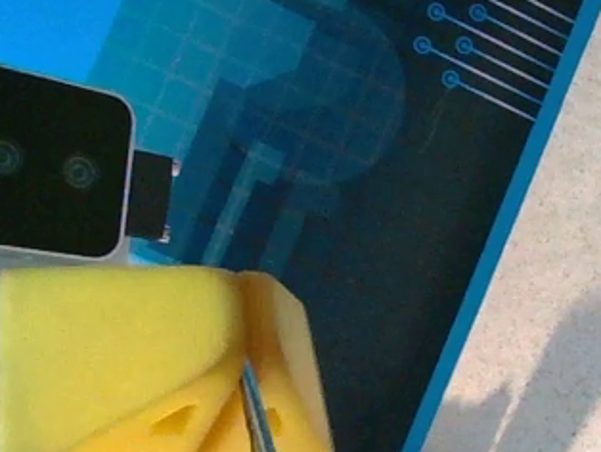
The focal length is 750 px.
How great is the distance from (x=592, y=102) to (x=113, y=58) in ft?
1.403

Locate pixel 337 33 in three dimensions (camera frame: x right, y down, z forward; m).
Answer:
(0.036, -0.186, 0.743)

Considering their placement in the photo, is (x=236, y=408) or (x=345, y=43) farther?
(x=345, y=43)

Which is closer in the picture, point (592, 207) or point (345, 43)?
point (592, 207)

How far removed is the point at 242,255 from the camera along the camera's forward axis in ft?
2.338

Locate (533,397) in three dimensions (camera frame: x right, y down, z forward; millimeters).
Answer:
(159, 117, 507)

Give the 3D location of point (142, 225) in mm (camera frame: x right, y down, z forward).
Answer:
(-40, 0, 188)

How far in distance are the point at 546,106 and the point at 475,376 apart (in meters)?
0.294

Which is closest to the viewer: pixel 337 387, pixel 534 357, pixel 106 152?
pixel 106 152

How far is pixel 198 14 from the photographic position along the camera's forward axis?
0.725 metres

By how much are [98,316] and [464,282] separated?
0.676 m

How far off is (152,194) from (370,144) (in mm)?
562

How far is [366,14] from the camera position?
74.8 cm

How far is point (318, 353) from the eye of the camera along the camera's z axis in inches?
28.21

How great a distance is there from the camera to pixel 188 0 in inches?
28.54

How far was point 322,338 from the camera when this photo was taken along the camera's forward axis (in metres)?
0.718

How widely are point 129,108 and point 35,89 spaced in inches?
0.89

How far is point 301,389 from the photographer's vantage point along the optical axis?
101mm

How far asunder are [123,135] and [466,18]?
25.24 inches

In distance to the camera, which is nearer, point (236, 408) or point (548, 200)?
point (236, 408)

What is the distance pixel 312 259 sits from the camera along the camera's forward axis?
28.45 inches

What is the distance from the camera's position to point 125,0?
0.716m

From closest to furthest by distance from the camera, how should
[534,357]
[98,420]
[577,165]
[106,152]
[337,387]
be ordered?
1. [98,420]
2. [106,152]
3. [534,357]
4. [577,165]
5. [337,387]
